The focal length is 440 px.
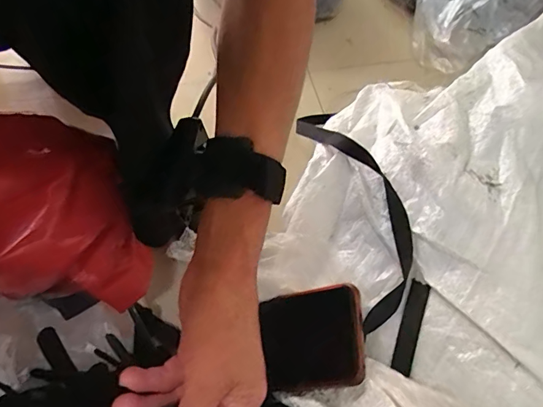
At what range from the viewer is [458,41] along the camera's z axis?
2.103 feet

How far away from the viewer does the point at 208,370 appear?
23.8 centimetres

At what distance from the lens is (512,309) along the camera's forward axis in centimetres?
30.5

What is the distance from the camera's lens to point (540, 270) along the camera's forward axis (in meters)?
0.321

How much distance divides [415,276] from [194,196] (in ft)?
0.592

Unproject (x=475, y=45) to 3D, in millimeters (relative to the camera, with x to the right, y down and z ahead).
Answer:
(304, -237, 663)

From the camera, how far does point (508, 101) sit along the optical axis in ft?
1.307

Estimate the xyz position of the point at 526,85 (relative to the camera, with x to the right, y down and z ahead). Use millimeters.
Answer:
(228, -105, 397)

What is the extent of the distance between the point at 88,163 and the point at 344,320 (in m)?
0.225

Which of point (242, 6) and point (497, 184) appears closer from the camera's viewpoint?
point (242, 6)

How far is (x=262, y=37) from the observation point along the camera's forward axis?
0.249m

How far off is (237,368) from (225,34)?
0.193 metres

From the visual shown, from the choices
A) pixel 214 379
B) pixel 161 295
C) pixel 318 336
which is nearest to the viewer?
pixel 214 379

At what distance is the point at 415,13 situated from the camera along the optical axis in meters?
0.738

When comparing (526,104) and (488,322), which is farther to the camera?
(526,104)

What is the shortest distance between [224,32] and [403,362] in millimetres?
254

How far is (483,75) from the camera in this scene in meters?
0.435

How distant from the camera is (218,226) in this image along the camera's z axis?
255 mm

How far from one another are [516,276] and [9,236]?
0.343 metres

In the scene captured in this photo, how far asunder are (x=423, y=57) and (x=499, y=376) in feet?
1.802

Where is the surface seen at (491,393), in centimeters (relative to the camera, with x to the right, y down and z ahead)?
(14.0, 12.1, 28.3)

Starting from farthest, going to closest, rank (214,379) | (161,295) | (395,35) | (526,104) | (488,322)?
(395,35), (161,295), (526,104), (488,322), (214,379)

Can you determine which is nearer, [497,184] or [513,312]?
[513,312]
